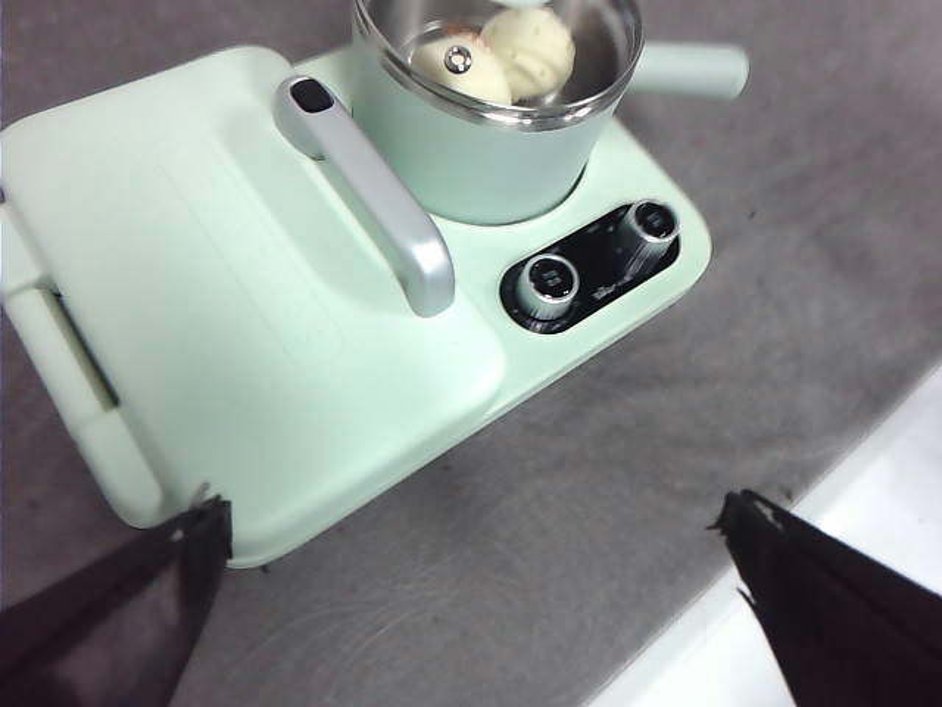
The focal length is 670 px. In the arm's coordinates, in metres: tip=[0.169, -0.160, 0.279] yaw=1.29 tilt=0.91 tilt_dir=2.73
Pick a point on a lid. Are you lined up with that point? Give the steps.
Lid: at (501, 58)
Spot straight below the gripper: (402, 669)
Offset right in the picture ~ 0.029 m
Offset up in the picture ~ 0.288 m
Picture right, in the arm's axes = (cos(yaw), sin(yaw)) = (cos(1.29), sin(1.29)) = (0.277, 0.961)
Picture up, in the arm's axes = (-sin(yaw), cos(yaw)) = (-0.961, 0.277)
Move = offset right * picture right + offset up * picture up = 0.029 * (0.277, 0.961) + 0.288 * (-0.961, 0.277) = (-0.269, 0.108) m
Goal = tip + move = (0.169, -0.160) + (-0.269, 0.108) = (-0.100, -0.052) m
Distance to move = sqrt((-0.269)**2 + 0.108**2) = 0.290 m
Lined up (within 0.02 m)? 0.290 >= 0.02, so no
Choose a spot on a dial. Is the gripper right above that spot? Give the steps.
Dial: at (552, 277)
Spot straight below the gripper: (402, 669)
Offset right in the picture ~ 0.068 m
Offset up in the picture ~ 0.190 m
Picture right, in the arm's axes = (cos(yaw), sin(yaw)) = (cos(1.29), sin(1.29)) = (0.277, 0.961)
Picture up, in the arm's axes = (-sin(yaw), cos(yaw)) = (-0.961, 0.277)
Move = offset right * picture right + offset up * picture up = 0.068 * (0.277, 0.961) + 0.190 * (-0.961, 0.277) = (-0.164, 0.118) m
Goal = tip + move = (0.169, -0.160) + (-0.164, 0.118) = (0.005, -0.042) m
Distance to move = sqrt((-0.164)**2 + 0.118**2) = 0.202 m
Lined up (within 0.02 m)? 0.202 >= 0.02, so no
